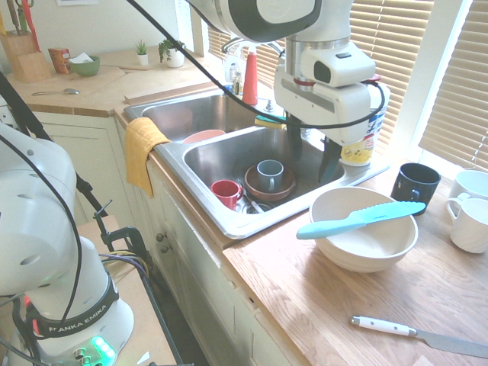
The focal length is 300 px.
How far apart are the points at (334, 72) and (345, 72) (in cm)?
1.3
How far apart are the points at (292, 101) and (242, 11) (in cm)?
19.7
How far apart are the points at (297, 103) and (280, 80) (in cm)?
6.1
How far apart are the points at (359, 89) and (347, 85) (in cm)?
1.6
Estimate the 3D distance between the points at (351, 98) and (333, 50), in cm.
6.8
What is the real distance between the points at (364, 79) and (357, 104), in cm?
3.3
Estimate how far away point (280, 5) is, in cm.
31.9
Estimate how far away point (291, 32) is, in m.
0.348
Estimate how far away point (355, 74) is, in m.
0.362
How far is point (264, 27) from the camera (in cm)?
32.8
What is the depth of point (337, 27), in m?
0.372
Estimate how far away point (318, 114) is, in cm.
43.6
